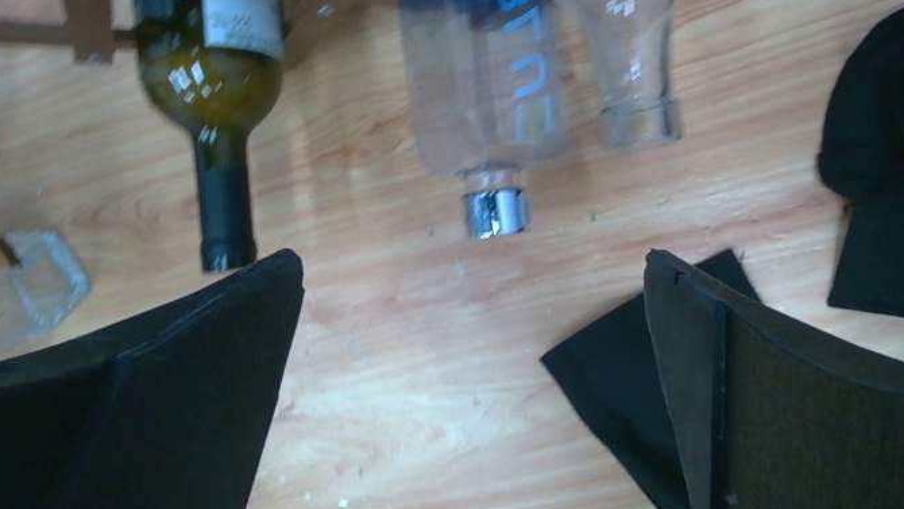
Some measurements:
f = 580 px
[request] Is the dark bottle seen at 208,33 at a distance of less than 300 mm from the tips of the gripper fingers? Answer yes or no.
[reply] Yes
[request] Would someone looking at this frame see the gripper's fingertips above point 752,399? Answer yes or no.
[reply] Yes
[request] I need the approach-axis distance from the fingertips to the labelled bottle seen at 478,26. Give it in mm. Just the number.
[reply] 164
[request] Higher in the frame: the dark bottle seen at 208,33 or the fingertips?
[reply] The dark bottle seen at 208,33
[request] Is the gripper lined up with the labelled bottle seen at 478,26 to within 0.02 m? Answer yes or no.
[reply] No
